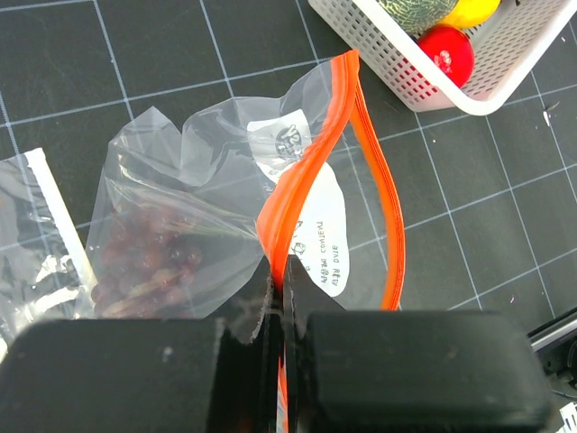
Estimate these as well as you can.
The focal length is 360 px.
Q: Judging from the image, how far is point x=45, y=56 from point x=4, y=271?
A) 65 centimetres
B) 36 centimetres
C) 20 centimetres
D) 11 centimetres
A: C) 20 centimetres
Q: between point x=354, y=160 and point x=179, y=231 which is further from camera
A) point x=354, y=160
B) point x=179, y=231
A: A) point x=354, y=160
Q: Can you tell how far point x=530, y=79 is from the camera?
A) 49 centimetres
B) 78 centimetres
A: A) 49 centimetres
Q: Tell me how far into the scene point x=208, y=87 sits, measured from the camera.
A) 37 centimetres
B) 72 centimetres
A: A) 37 centimetres
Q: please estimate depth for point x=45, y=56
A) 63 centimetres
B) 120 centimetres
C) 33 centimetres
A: C) 33 centimetres
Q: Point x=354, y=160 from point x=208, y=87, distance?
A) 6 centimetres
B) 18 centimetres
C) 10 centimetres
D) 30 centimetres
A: B) 18 centimetres
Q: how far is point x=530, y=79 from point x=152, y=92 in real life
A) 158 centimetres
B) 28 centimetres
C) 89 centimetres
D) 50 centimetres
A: D) 50 centimetres
